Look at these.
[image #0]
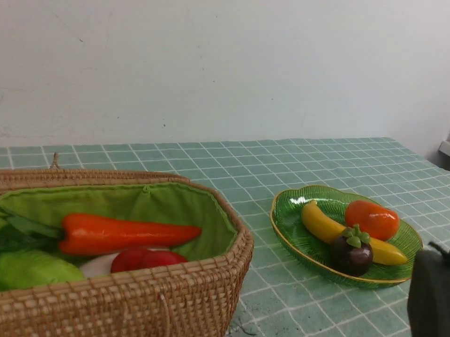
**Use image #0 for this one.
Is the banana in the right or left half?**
right

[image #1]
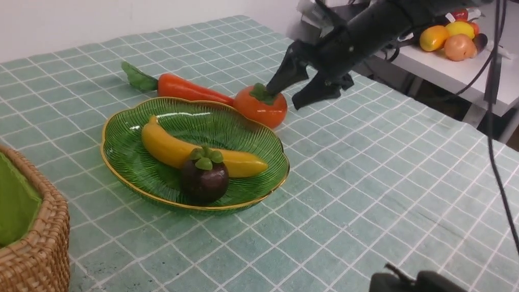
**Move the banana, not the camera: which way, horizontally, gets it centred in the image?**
right

